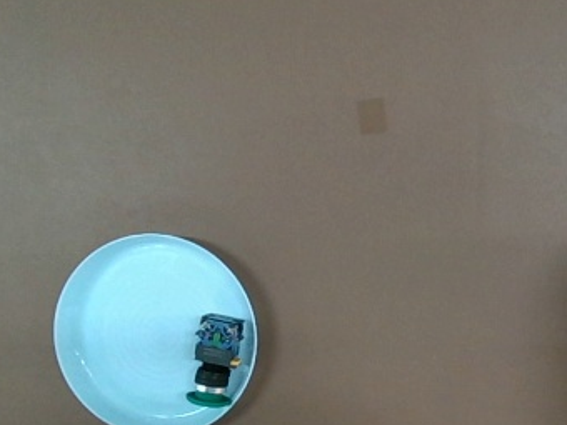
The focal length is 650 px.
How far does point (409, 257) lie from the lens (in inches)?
22.09

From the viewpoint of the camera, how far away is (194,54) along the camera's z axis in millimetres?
604

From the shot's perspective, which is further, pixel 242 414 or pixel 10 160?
pixel 10 160

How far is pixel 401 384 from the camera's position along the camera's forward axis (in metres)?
0.56

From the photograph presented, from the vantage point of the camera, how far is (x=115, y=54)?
0.62 meters

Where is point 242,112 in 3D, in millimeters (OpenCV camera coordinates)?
(-34, -87, 594)

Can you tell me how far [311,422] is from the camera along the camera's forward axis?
0.58 metres

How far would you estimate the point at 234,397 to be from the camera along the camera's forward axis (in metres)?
0.57

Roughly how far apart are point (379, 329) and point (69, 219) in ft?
0.98

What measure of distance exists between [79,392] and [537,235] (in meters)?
0.43

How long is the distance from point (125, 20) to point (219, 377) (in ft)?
1.07

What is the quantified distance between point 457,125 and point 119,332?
357 mm

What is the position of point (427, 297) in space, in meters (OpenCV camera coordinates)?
(0.127, 0.075, 0.557)

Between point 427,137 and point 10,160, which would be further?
point 10,160

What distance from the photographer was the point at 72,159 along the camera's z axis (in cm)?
62.7

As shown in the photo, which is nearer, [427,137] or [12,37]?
[427,137]

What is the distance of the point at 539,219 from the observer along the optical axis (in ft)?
1.76
